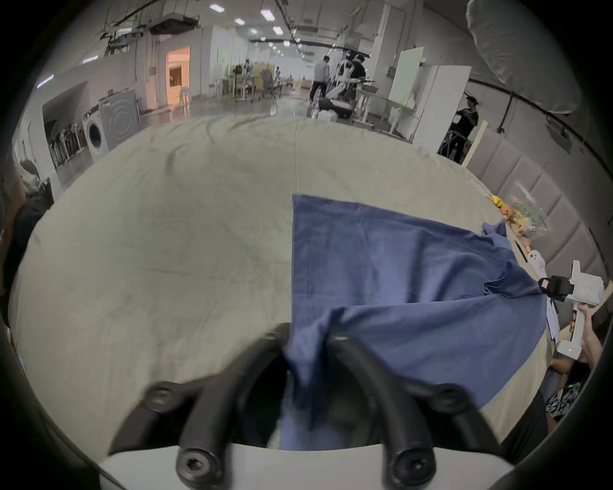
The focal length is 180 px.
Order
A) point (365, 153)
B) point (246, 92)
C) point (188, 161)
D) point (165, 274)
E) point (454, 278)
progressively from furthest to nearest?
1. point (246, 92)
2. point (365, 153)
3. point (188, 161)
4. point (454, 278)
5. point (165, 274)

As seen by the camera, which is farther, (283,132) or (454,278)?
(283,132)

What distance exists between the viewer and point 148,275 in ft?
0.51

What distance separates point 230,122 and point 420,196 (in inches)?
26.67

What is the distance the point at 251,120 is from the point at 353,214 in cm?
61.1

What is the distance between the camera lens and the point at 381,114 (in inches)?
156.54

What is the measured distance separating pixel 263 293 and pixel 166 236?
0.15 metres

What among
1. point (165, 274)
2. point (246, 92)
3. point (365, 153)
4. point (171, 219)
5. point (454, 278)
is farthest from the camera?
point (246, 92)

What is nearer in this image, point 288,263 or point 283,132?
point 288,263

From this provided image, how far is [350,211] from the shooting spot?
0.867 feet

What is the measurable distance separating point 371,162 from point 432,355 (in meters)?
0.46

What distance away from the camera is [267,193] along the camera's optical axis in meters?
0.27

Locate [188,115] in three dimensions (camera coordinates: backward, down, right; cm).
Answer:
(-269.8, -280.7, -253.9)

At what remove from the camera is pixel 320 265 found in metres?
0.20

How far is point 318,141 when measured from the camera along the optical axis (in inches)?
18.66

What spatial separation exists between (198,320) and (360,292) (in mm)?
160

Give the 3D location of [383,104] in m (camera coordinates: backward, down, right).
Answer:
(-3.622, -3.780, 2.053)

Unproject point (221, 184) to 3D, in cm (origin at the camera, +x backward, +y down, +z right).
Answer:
(-27.5, -10.4, -14.5)

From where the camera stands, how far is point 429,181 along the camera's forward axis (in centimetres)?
46.1

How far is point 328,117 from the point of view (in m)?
2.44

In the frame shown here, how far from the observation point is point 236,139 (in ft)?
1.37

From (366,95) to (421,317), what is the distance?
4.35 m

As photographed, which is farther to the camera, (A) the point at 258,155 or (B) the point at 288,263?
(A) the point at 258,155
